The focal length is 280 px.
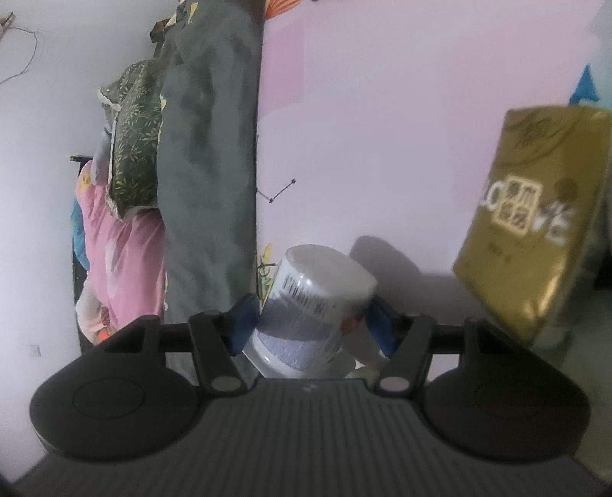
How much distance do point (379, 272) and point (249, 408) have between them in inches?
4.83

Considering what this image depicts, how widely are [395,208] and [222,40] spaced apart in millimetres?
252

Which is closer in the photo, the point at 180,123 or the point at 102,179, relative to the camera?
the point at 180,123

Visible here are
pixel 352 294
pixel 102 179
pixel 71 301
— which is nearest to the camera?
pixel 352 294

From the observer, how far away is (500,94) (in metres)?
0.102

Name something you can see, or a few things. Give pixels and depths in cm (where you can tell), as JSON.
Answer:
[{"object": "gold tissue pack", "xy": [536, 226]}, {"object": "tissue roll", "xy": [314, 306], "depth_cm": 10.9}]

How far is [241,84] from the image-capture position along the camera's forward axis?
0.799 ft

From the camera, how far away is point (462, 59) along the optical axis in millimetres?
114

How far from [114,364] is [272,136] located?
211 mm

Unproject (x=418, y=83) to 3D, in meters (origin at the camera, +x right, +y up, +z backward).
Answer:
(0.059, 0.085, -0.136)

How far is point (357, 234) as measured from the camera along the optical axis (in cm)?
17.1

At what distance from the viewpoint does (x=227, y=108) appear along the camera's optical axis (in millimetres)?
245

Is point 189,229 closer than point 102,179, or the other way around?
point 189,229

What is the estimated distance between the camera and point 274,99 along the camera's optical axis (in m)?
0.229

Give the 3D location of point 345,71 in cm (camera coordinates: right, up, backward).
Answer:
(2.3, 11.3, -17.4)

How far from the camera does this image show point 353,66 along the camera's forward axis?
6.63 inches

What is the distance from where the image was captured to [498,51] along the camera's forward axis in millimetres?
98

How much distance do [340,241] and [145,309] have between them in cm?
32.7
